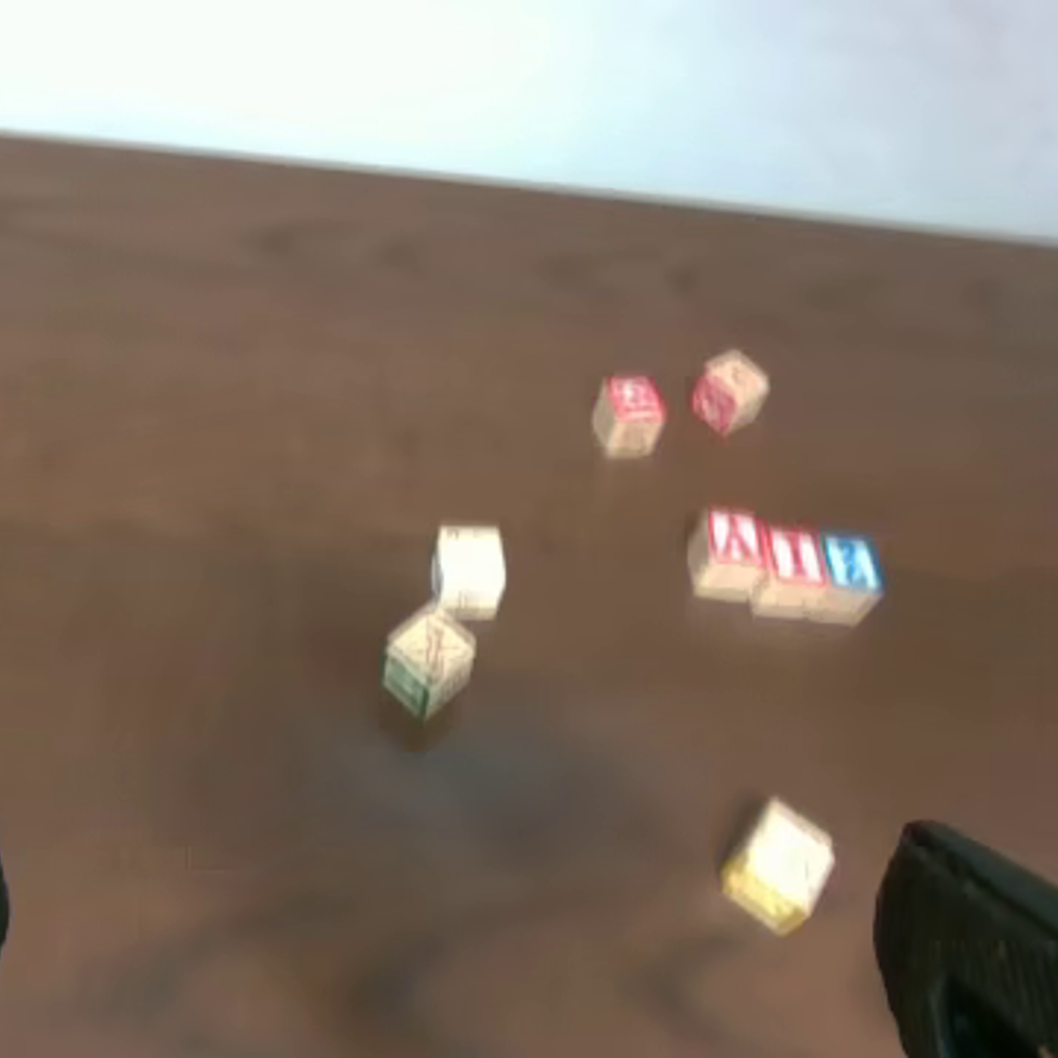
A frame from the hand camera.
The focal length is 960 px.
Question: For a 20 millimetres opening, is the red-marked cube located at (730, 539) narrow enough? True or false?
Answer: False.

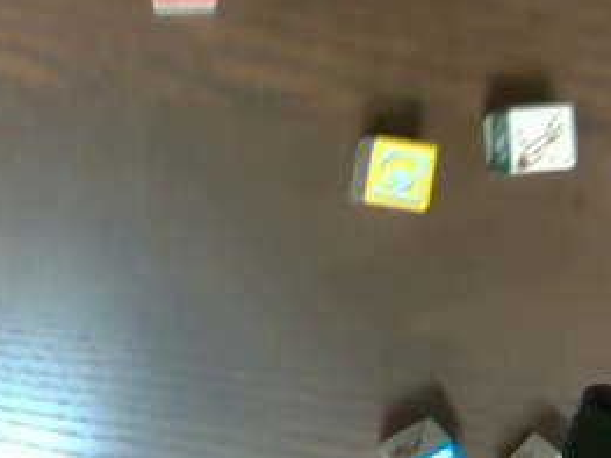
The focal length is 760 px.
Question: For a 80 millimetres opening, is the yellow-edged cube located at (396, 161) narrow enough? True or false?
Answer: True.

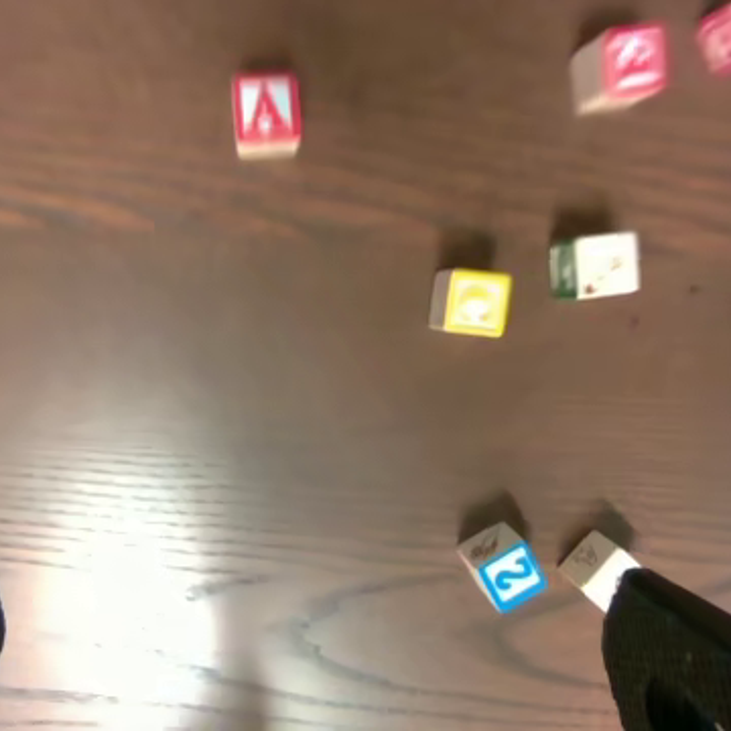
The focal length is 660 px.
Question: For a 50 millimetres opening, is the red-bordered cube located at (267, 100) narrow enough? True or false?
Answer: True.

